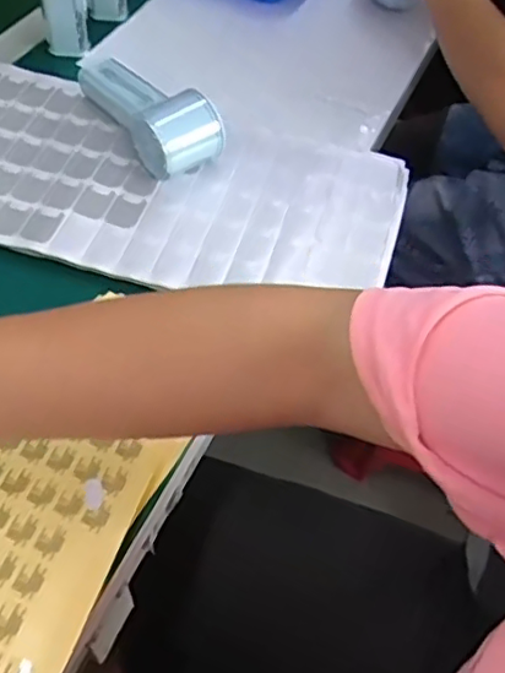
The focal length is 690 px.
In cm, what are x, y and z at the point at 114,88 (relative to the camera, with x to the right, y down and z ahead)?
(-12.0, -21.6, 58.1)

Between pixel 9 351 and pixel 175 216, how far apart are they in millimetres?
227

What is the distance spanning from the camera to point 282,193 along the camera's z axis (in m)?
0.552

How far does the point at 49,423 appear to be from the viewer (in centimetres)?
34.3

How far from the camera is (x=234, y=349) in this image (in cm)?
33.8

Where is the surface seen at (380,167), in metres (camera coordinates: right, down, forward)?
(0.110, -0.145, 0.583)

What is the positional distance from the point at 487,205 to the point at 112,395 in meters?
0.583

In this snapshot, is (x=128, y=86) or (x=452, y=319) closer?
(x=452, y=319)

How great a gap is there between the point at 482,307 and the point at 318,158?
31.3 centimetres

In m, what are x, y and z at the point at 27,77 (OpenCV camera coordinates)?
(-0.212, -0.243, 0.626)

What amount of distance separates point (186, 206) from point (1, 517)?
0.266 m

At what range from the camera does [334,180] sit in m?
0.565

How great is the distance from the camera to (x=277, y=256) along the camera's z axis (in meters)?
0.509

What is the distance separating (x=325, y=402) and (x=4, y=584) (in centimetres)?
19.3

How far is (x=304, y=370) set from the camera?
1.100 feet

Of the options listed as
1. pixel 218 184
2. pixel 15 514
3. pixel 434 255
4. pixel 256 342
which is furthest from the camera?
pixel 434 255

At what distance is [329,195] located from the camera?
0.555 m

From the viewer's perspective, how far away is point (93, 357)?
339mm

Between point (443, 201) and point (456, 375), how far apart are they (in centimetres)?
57.1

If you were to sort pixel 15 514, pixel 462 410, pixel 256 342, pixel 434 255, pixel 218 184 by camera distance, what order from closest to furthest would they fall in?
pixel 462 410 → pixel 256 342 → pixel 15 514 → pixel 218 184 → pixel 434 255

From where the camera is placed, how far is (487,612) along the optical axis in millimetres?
453

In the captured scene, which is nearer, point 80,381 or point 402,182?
point 80,381

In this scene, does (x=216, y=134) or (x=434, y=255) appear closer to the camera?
(x=216, y=134)
